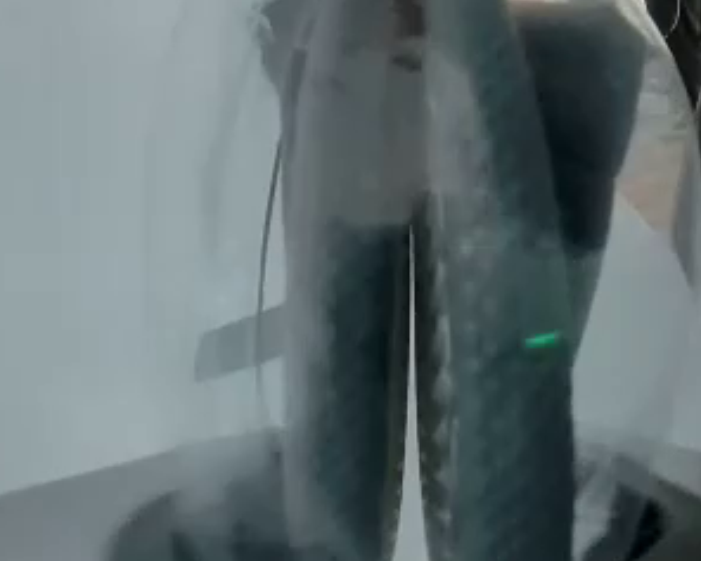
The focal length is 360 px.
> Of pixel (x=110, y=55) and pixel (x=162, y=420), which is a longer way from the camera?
pixel (x=110, y=55)
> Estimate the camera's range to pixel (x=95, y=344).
roughly 14.5 in
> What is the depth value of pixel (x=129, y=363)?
roughly 15.8 in
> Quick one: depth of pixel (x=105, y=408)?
roughly 13.9 in
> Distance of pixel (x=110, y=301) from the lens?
roughly 15.9 in
